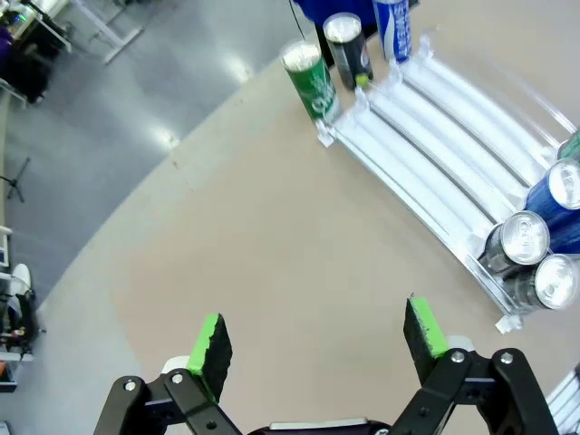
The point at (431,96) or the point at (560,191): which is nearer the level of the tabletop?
The point at (431,96).
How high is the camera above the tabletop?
42.8 centimeters.
